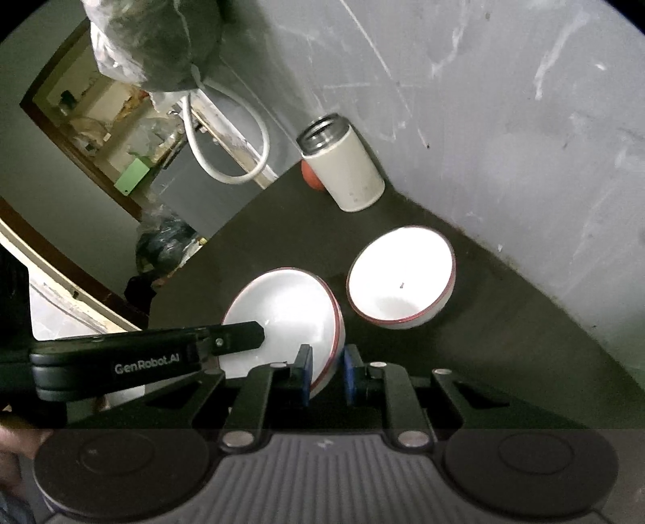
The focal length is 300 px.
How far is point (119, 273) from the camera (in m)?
1.764
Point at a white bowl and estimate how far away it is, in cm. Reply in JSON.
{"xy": [402, 279], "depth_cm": 22.1}
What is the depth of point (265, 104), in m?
0.616
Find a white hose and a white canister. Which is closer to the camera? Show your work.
White hose: at (220, 177), depth ≈ 62.0 cm
White canister: at (332, 148), depth ≈ 28.8 cm
Depths: 28.8 < 62.0
Closer to the camera: white canister
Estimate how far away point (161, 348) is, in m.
0.115
